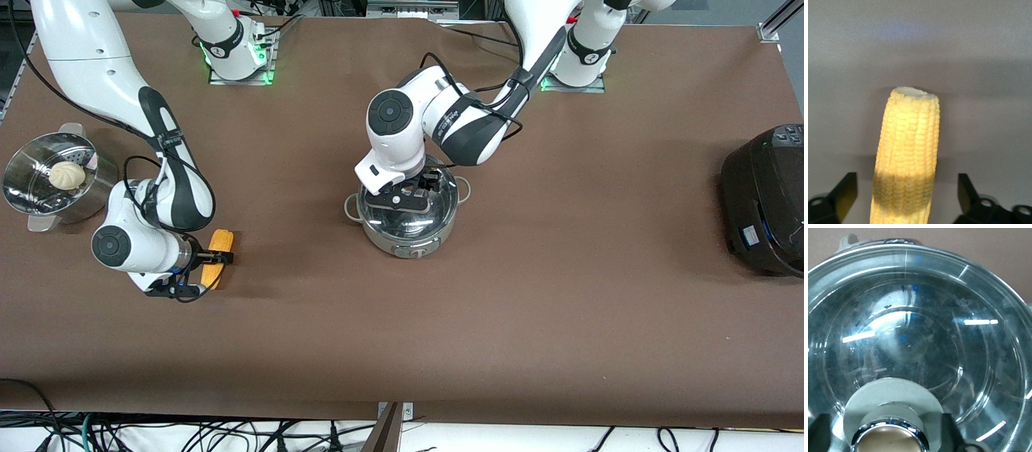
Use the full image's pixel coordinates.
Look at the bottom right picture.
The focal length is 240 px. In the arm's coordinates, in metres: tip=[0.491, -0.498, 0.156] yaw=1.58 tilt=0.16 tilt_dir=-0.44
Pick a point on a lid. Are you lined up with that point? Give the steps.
Lid: at (905, 324)
Where the gripper would land: (885, 422)
Offset right in the image ≈ 0.013 m
Offset up in the image ≈ 0.059 m
Image right, in the arm's axes = (cos(yaw), sin(yaw)) = (cos(1.58), sin(1.58)) = (-0.009, 1.000)
Image up, in the arm's axes = (-sin(yaw), cos(yaw)) = (-1.000, -0.009)
Move = offset right × image right + offset up × image up = 0.013 × (-0.009, 1.000) + 0.059 × (-1.000, -0.009) = (-0.059, 0.012) m
New position = tip + move = (0.491, -0.498) + (-0.059, 0.012) = (0.432, -0.486) m
Distance to move = √((-0.059)² + 0.012²) = 0.060 m
Lined up (within 0.02 m)? 0.060 ≥ 0.02, so no
